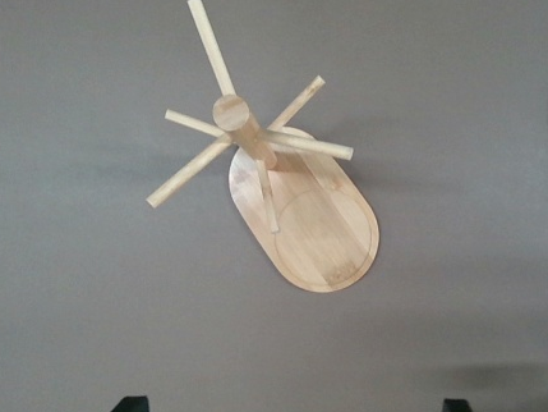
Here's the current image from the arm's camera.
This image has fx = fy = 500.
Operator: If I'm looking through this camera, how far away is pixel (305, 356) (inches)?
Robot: ~24.3 inches
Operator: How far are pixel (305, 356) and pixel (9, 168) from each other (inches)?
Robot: ~17.1 inches
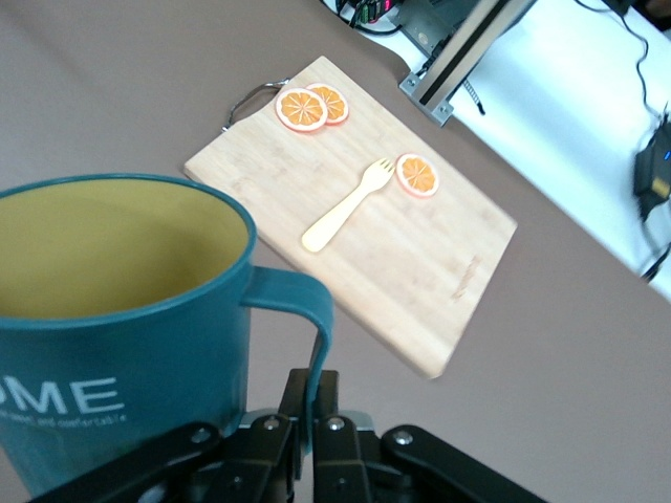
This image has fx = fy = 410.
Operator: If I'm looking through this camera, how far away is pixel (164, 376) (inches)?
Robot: ~3.8 inches
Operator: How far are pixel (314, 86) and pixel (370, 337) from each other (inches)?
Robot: ~11.6 inches
